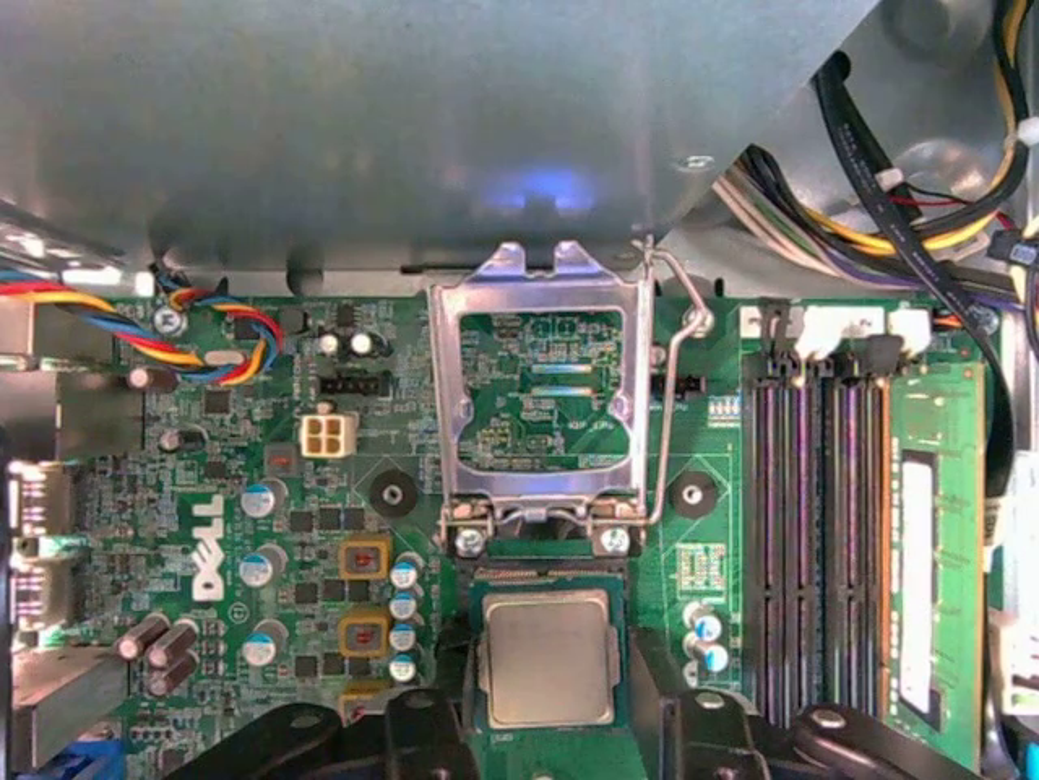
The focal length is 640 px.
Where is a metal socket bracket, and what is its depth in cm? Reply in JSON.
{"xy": [504, 285], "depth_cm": 13.8}
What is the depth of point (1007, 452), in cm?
15.3
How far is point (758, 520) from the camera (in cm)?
16.1
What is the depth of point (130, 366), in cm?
16.0
